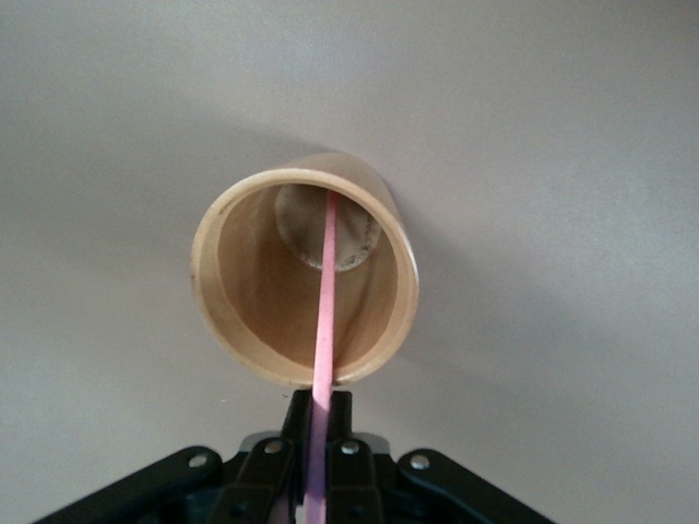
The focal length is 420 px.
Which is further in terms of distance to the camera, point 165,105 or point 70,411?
point 70,411

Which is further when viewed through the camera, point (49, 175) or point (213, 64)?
point (49, 175)

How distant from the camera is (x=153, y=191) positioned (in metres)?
0.27

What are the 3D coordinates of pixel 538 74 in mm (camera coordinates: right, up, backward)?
(107, 109, -241)

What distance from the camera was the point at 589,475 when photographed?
0.32 meters

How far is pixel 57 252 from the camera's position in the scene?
283 mm

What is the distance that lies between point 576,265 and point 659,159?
0.256 ft

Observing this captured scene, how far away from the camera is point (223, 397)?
31.3cm

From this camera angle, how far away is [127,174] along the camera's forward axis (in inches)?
10.44

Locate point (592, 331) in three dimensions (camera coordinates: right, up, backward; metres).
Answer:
(0.164, -0.046, -0.287)

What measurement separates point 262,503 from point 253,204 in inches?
4.81

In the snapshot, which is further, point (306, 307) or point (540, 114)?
point (540, 114)

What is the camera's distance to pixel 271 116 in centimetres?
25.2

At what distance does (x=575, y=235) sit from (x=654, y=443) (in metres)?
0.18

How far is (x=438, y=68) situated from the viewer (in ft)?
0.79

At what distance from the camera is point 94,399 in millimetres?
317

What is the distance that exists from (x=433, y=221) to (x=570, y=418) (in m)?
0.18

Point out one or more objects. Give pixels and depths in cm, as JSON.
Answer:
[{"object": "chopstick", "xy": [327, 307], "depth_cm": 18.3}, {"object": "tan cup", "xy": [235, 317], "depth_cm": 16.4}]
